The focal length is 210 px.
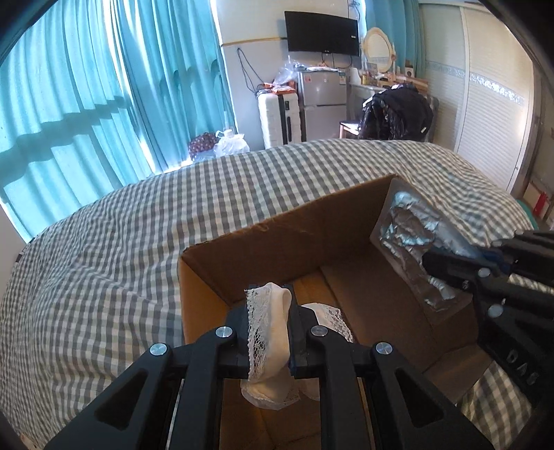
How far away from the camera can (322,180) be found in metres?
0.35

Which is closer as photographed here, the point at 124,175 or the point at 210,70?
the point at 124,175

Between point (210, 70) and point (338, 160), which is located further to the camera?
point (210, 70)

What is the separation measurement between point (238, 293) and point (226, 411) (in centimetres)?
12.9

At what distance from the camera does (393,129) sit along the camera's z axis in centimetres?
94.5

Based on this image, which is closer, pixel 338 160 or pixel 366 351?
pixel 366 351

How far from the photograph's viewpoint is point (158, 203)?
366 mm

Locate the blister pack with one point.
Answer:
(411, 238)

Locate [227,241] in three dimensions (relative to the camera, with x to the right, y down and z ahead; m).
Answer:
(-0.033, 0.003, 0.169)

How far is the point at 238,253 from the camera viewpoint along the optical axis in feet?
0.59

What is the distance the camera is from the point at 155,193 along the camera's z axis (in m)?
0.39

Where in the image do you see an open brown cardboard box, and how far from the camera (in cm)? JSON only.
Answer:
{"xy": [277, 238], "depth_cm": 18.4}

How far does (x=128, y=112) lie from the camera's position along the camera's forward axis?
1.38 meters

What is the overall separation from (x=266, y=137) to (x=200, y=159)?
60.1cm

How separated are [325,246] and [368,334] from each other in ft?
0.35

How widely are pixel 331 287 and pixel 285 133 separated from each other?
5.273 ft

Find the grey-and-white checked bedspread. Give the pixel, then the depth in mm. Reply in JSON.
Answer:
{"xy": [121, 242], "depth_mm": 324}

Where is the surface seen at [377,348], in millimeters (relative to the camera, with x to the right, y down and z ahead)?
(41, 41, 64)

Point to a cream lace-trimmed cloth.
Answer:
(268, 328)

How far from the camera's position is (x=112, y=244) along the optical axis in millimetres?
324

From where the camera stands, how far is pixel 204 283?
18.7cm
